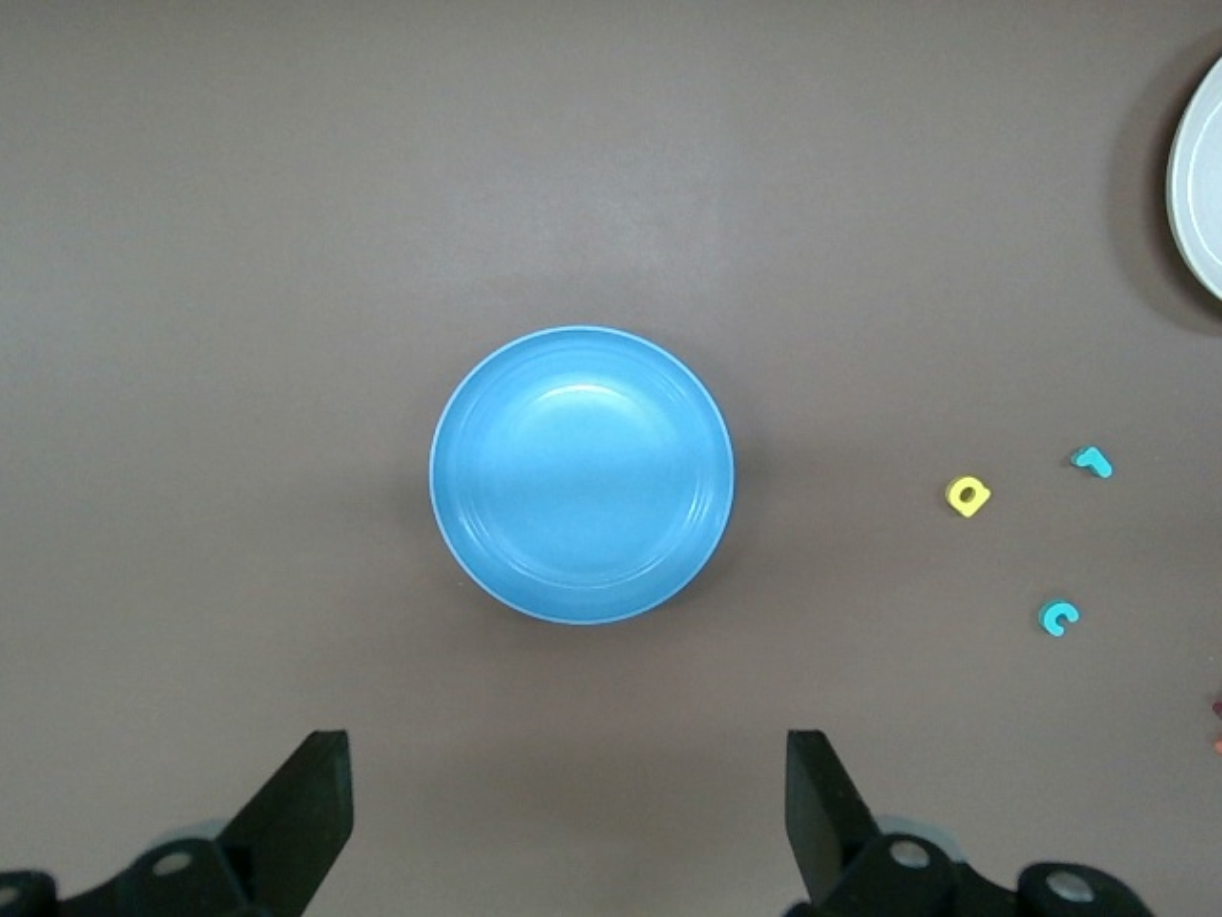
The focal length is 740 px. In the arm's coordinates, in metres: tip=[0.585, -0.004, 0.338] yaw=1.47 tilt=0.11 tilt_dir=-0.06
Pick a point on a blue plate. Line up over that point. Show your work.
Blue plate: at (583, 476)
Spot straight below the gripper: (599, 459)
Offset right in the picture ≈ -0.011 m
Offset up in the picture ≈ -0.011 m
Picture right, in the arm's axes = (cos(yaw), sin(yaw)) = (cos(1.47), sin(1.47)) = (0.101, 0.995)
Picture up, in the arm's axes = (-sin(yaw), cos(yaw)) = (-0.995, 0.101)
Move = offset right * picture right + offset up * picture up = -0.011 * (0.101, 0.995) + (-0.011) * (-0.995, 0.101) = (0.010, -0.012) m
New position = tip + move = (0.585, -0.004) + (0.010, -0.012) = (0.595, -0.016) m
Length of the move = sqrt(0.010^2 + (-0.012)^2) = 0.016 m
Already lined up (within 0.02 m)? 0.016 < 0.02, so yes
